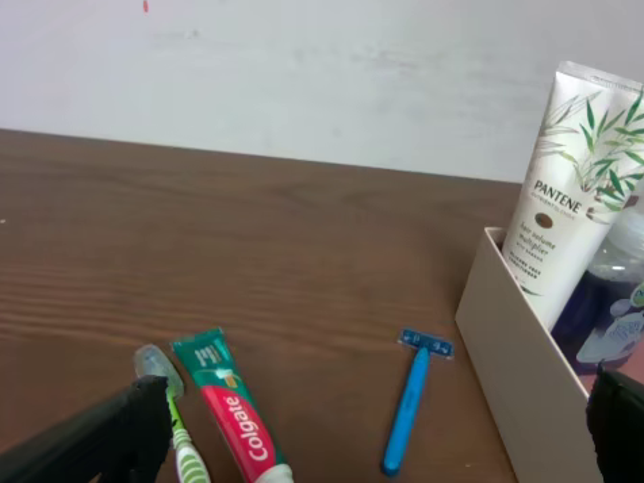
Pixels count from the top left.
Would the test x > width / 2 evaluate to true for the toothpaste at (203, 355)? -> No
To spot the toothpaste near the end of an edge-to-edge sweep of the photo, should the sweep begin at the left or right edge? -> Right
